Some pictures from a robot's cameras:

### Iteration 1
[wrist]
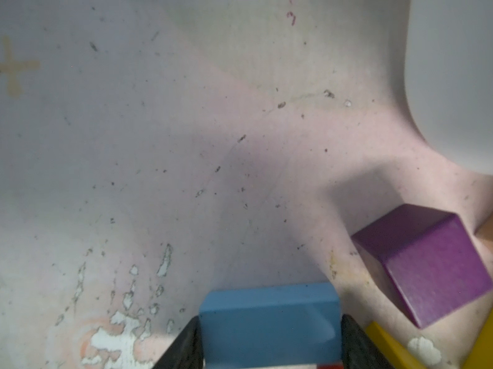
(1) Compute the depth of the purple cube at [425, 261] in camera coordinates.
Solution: approximately 2.8 inches

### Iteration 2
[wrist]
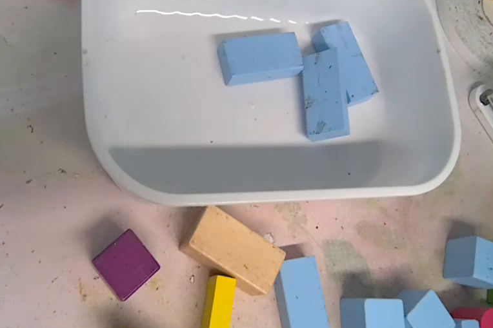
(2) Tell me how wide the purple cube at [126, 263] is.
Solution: approximately 1.2 inches

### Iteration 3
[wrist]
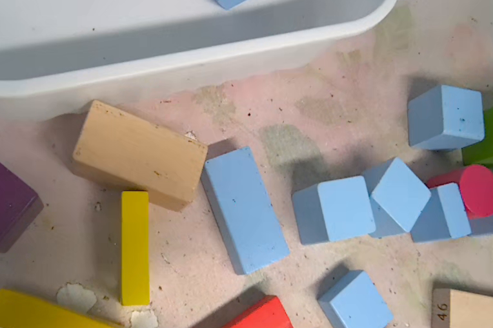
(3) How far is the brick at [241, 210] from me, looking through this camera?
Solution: approximately 9.0 inches
